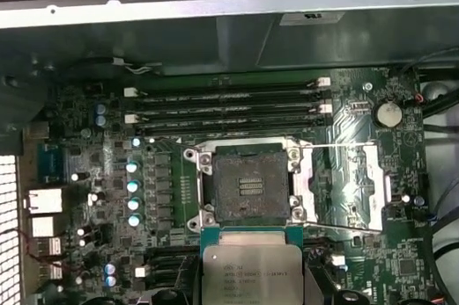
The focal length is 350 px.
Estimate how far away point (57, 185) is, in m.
0.255
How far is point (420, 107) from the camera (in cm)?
28.3
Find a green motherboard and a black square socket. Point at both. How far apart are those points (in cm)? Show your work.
Green motherboard: pixel (128, 181), depth ≈ 27.5 cm
Black square socket: pixel (250, 186), depth ≈ 27.5 cm
Offset in the image plane ≈ 9.7 cm
Depth offset = 27.5 - 27.5 = 0.0 cm
Straight-line distance = √(offset in the image plane² + depth offset²) = √(9.7² + 0.0²) = 9.7 cm
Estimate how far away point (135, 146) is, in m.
0.276
